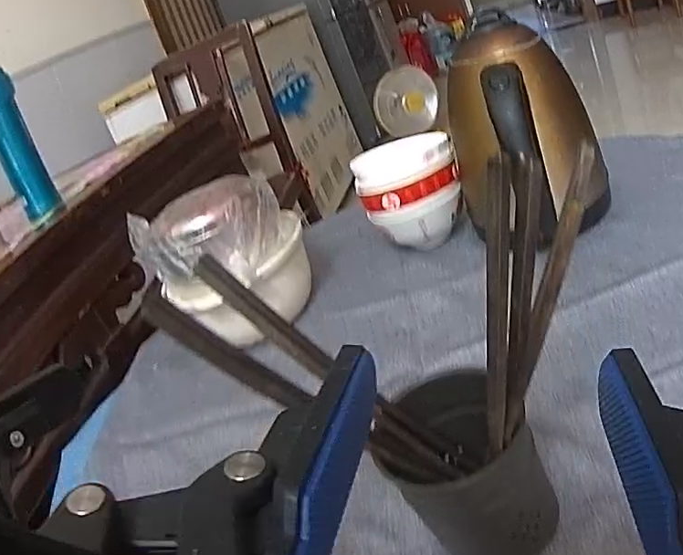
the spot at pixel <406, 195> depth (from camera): 0.578 m
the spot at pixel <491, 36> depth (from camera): 0.480 m
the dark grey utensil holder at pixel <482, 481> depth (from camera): 0.241 m
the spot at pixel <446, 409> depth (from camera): 0.311 m
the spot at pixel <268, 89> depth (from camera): 1.636 m
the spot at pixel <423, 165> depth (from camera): 0.573 m
